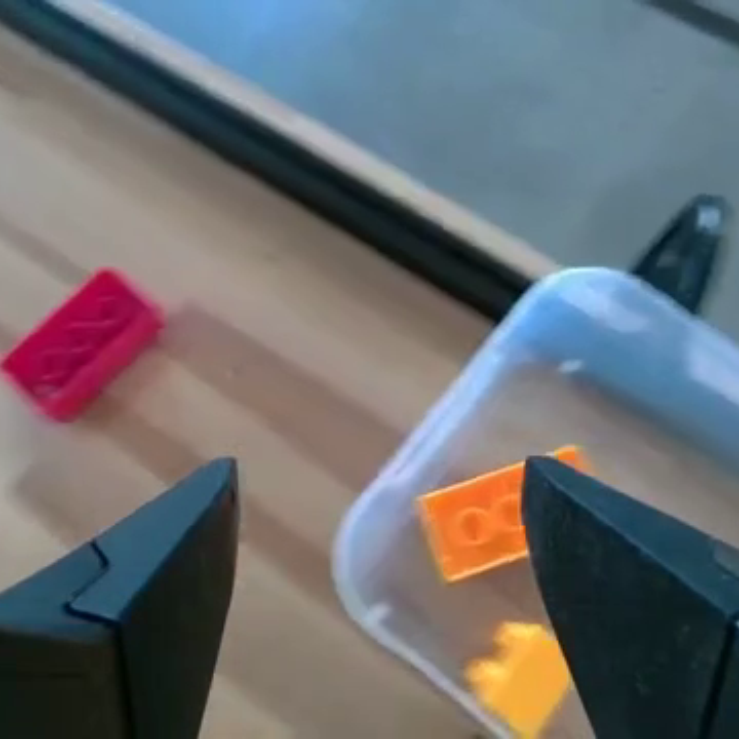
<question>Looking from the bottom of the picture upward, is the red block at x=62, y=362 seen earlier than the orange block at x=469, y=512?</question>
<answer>no</answer>
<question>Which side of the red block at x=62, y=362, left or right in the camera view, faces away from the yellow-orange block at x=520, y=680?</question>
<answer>left</answer>
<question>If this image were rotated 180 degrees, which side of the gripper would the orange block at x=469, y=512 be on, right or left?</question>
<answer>left</answer>
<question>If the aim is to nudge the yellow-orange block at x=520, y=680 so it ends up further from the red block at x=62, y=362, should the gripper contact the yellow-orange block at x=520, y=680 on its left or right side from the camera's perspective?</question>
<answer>left</answer>
